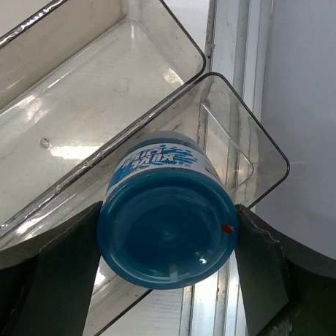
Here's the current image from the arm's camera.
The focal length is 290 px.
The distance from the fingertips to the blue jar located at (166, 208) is 3 centimetres.
